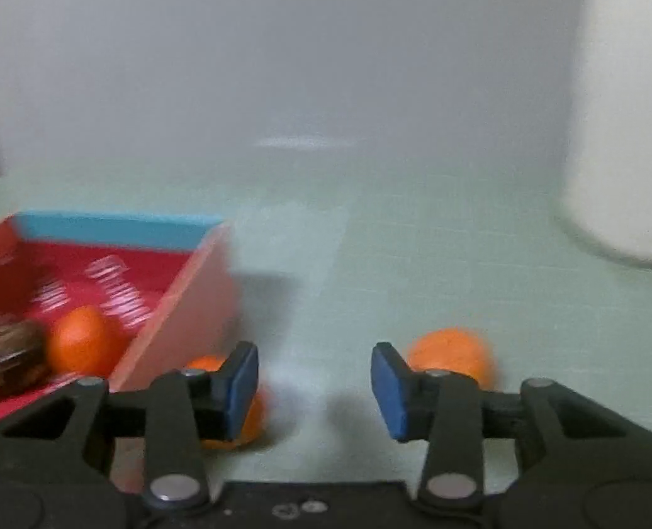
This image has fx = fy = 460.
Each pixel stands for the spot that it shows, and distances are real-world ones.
The point at (x=421, y=21) and the point at (x=590, y=176) are 187 millimetres apart.
The range from the camera to the point at (x=421, y=21) is 349 millimetres.
The point at (x=153, y=439) has a depth from the camera of 69 millimetres.
The z-distance from the camera to the point at (x=103, y=269) is 273 millimetres.
Of the point at (x=298, y=11) and the point at (x=590, y=176), the one with the larger depth is the point at (x=298, y=11).
The z-distance from the camera to the point at (x=299, y=268) is 298 millimetres.
From the look of it, the point at (x=340, y=257) is 306 millimetres from the camera.
